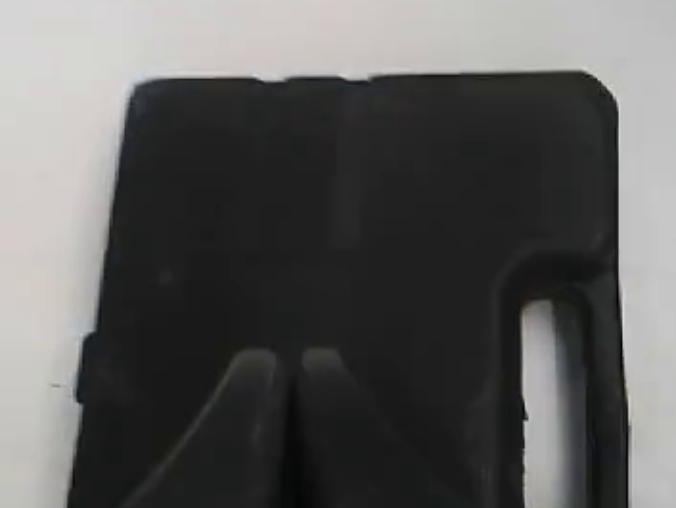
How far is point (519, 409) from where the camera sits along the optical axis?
36.7 cm

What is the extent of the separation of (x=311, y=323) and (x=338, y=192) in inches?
2.15

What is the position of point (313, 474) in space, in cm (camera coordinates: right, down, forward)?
(-0.2, 2.1, 9.1)

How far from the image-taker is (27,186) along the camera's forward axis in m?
0.455

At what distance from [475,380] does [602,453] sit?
0.056 metres

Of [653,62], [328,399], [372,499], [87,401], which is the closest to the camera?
[372,499]

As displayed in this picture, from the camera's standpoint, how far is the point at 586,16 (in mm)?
451

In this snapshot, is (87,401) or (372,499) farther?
(87,401)

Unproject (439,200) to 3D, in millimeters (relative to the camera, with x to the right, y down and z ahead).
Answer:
(40, -21, 379)

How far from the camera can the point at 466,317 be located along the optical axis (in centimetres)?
36.5

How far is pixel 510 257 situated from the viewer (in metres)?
0.371

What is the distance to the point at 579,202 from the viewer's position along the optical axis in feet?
1.228

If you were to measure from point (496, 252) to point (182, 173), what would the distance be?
133 mm

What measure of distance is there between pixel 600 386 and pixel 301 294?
0.389 ft

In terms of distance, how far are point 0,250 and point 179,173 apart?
0.115m

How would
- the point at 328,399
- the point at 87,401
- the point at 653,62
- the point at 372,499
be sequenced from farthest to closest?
the point at 653,62
the point at 87,401
the point at 328,399
the point at 372,499

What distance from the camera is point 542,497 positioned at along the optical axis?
0.402 m

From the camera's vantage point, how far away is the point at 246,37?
0.464 m

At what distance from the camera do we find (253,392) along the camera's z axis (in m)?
0.104

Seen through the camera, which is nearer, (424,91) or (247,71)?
(424,91)

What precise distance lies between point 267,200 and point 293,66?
0.101 m

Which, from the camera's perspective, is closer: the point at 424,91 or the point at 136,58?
the point at 424,91

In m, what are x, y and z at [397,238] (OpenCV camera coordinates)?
(0.023, -0.006, 0.376)
